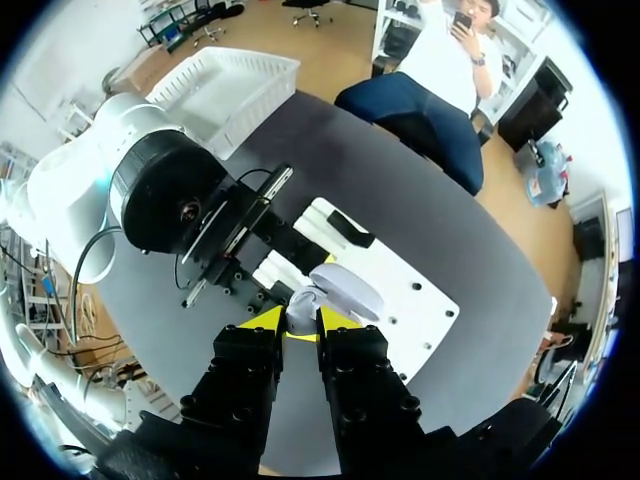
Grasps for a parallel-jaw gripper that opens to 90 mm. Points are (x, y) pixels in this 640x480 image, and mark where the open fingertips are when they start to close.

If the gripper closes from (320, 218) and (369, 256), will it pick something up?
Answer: Yes

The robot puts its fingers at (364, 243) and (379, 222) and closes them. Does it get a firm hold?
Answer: No

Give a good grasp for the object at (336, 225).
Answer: [[339, 244], [357, 221]]

